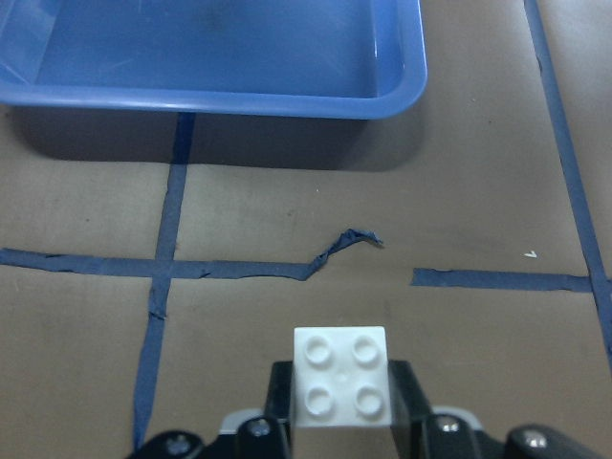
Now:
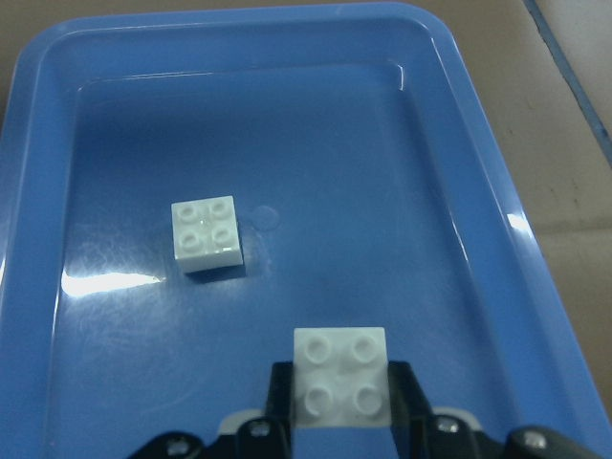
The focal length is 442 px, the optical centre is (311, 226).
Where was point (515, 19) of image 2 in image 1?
out of view
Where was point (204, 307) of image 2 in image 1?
out of view
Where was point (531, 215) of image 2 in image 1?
out of view
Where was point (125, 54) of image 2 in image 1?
out of view
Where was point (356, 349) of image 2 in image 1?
moved
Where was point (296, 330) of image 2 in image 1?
moved
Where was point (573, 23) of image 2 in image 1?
out of view
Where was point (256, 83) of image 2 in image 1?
out of view
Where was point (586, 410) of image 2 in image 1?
[404, 23]
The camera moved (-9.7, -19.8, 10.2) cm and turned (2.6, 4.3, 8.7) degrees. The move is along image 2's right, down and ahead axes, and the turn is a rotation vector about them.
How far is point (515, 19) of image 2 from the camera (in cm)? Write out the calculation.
In image 1: out of view, so can't triangulate
Estimated depth ~ 34.0 cm
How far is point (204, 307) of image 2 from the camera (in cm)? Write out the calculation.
In image 1: out of view, so can't triangulate
Estimated depth ~ 22.5 cm
